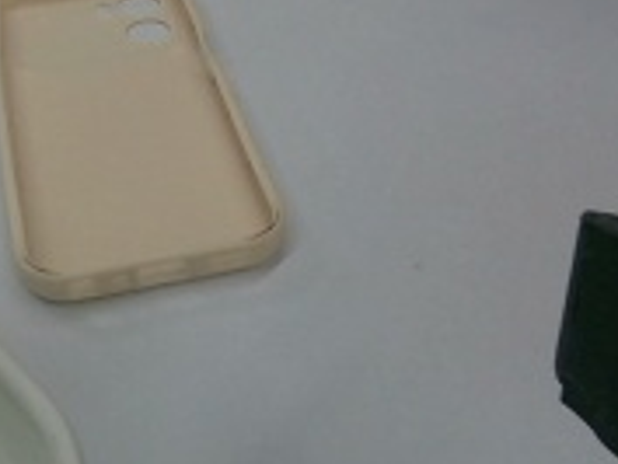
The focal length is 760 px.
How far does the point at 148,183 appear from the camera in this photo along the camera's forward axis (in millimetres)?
246

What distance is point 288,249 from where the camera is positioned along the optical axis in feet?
0.77

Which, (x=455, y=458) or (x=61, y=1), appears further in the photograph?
(x=61, y=1)

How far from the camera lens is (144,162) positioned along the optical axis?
0.25 m

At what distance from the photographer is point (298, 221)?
24.3cm

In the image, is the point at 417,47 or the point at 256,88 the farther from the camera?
the point at 417,47

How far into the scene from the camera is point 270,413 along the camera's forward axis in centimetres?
19.8

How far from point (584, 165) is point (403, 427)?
4.76 inches

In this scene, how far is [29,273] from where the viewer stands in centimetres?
20.9

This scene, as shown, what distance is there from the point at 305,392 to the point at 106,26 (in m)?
0.18

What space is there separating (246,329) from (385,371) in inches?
1.52

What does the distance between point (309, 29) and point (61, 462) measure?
0.25 metres

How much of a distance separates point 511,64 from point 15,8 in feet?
0.67

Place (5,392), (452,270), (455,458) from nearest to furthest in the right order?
(5,392), (455,458), (452,270)

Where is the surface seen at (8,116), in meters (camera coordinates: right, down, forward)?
(-0.107, -0.041, 0.255)

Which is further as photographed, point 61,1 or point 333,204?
point 61,1

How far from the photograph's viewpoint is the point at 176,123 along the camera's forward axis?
266 mm

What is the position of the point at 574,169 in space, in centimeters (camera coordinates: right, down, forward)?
(8.5, -2.1, 27.1)

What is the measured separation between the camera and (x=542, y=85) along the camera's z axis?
0.987ft

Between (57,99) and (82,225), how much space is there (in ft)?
0.21

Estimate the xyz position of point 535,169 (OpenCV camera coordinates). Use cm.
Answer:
(7.3, -2.1, 27.0)

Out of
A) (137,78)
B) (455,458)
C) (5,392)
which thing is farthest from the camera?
(137,78)

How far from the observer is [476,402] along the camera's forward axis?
208 mm
